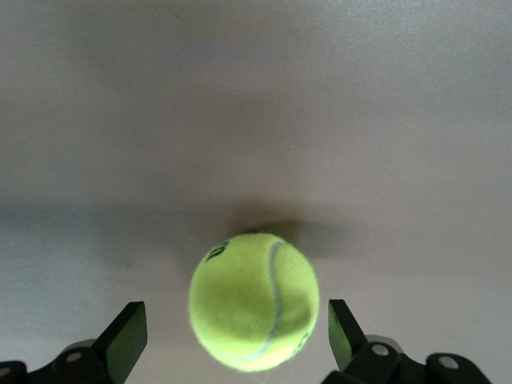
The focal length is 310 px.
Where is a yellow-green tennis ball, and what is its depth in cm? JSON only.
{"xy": [254, 296], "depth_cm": 13.3}
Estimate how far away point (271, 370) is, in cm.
24.3
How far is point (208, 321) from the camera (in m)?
0.14
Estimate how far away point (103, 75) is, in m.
0.14
